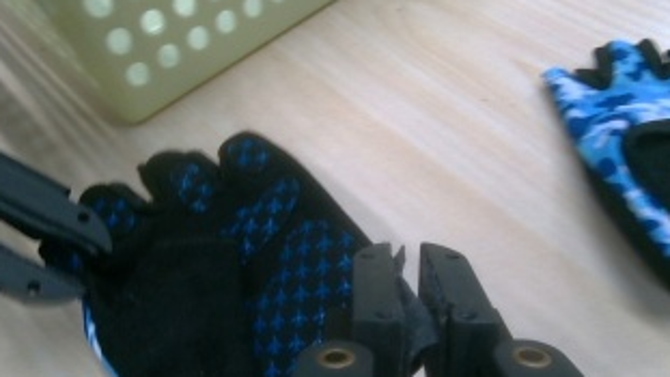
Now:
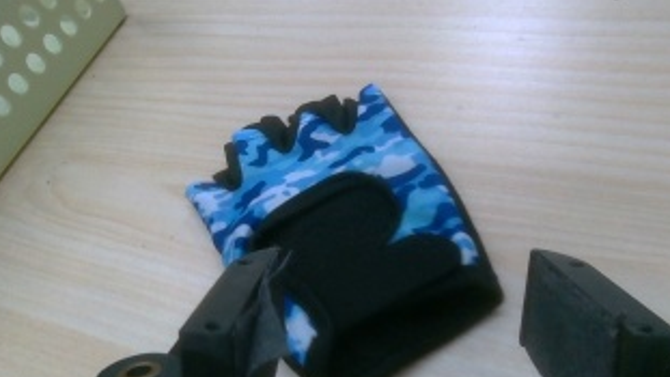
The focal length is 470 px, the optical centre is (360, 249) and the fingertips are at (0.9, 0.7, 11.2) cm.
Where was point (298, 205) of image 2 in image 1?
out of view
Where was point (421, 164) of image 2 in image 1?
out of view
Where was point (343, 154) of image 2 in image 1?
out of view
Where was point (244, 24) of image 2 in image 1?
out of view
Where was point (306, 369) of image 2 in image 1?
out of view
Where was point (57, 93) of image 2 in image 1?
out of view
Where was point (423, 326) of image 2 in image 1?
out of view
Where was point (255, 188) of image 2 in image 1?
[622, 97]
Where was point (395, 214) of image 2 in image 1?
out of view
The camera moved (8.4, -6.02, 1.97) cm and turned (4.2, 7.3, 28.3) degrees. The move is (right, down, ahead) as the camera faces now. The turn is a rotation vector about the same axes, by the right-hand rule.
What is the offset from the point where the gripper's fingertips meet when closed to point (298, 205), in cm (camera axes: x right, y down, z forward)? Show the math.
Match in image 1: out of view, so can't triangulate
Estimated depth ≈ 16.8 cm
Right of the camera = (x - centre x) × depth / focal length = (298 - 360) × 16.8 / 470 = -2.2 cm
Down from the camera = (y - centre y) × depth / focal length = (205 - 249) × 16.8 / 470 = -1.6 cm
From the fingertips = (right, down, depth) - fingertips = (-2.2, -1.6, 16.8) - (0.9, 0.7, 11.2) = (-3.1, -2.3, 5.6) cm
Would closing now pinch that exact spot? no
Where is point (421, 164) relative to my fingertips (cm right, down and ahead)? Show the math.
Match in image 1: out of view, so can't triangulate
Estimated depth ≈ 16.7 cm
Right of the camera = (x - centre x) × depth / focal length = (421 - 360) × 16.7 / 470 = 2.2 cm
Down from the camera = (y - centre y) × depth / focal length = (164 - 249) × 16.7 / 470 = -3.0 cm
From the fingertips = (right, down, depth) - fingertips = (2.2, -3.0, 16.7) - (0.9, 0.7, 11.2) = (1.3, -3.7, 5.5) cm
Would closing now pinch that exact spot? no
